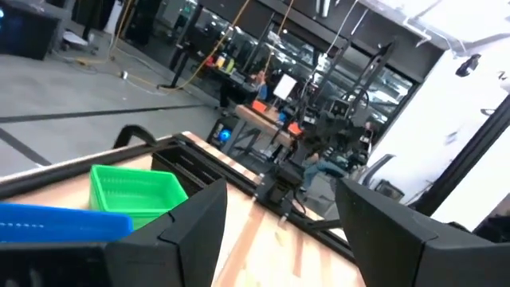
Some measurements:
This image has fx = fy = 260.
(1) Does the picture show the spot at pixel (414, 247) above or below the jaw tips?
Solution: below
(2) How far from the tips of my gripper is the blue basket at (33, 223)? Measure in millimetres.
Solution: 359 mm
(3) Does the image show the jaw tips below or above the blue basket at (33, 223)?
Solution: above
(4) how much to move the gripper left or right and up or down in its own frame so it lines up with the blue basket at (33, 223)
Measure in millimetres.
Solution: 287 mm to the left, 141 mm down
